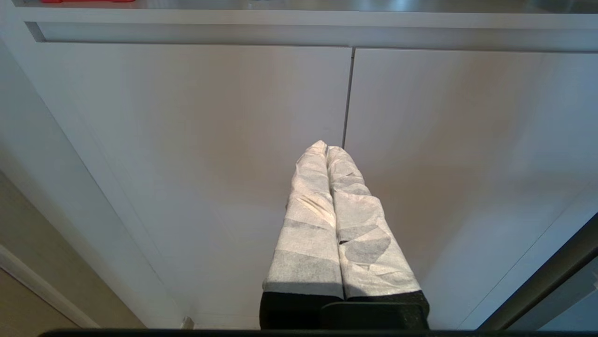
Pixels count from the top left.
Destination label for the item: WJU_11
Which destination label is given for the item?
The destination label given is WJU_11.
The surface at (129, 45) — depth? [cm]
42.5 cm
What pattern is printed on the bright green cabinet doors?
The cabinet doors are not green but plain white, with no printed pattern.
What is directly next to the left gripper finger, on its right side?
The other gripper finger
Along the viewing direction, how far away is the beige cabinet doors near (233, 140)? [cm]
53.9 cm
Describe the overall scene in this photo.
A gripper with two wrapped, tapered fingers points toward a pair of plain cabinet doors. A recessed strip runs along the top of the doors, and part of a surface with something red on it shows at the top edge. Sunlight and soft shadows fall across the scene.
